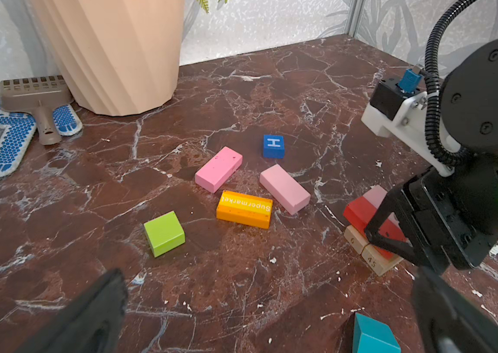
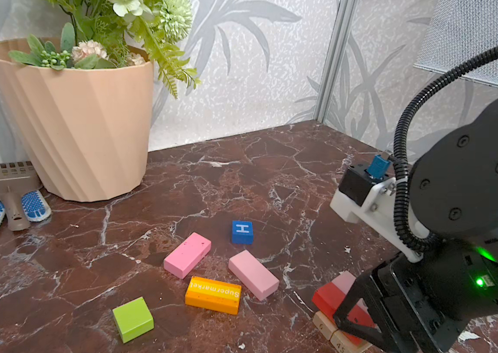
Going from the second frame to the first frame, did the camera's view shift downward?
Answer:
Yes.
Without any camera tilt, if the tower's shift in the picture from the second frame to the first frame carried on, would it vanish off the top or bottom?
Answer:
Top.
